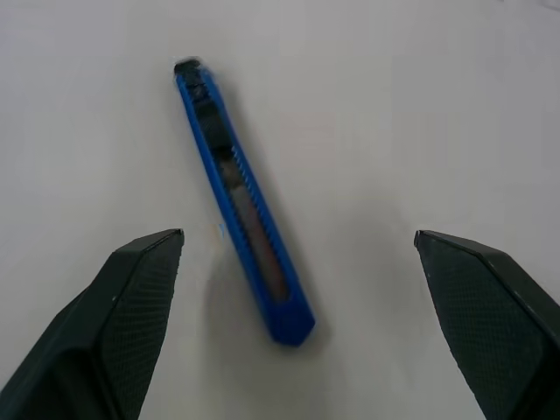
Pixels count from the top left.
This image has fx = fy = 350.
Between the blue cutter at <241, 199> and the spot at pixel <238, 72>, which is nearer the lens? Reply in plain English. the blue cutter at <241, 199>
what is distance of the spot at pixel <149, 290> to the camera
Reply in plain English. That's 7.6 cm.
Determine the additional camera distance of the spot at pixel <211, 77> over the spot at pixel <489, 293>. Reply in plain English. By about 8.8 cm.
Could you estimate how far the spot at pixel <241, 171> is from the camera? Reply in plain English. 13.2 cm, roughly.
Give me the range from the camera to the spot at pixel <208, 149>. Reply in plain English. 13.7 cm or so.
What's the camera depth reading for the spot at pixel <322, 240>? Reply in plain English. The spot at pixel <322, 240> sits about 12.1 cm away.
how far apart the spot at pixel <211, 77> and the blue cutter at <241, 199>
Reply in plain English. Around 6.7 cm, point to point.
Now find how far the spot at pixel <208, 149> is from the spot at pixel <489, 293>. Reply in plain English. It comes to 10.6 cm.
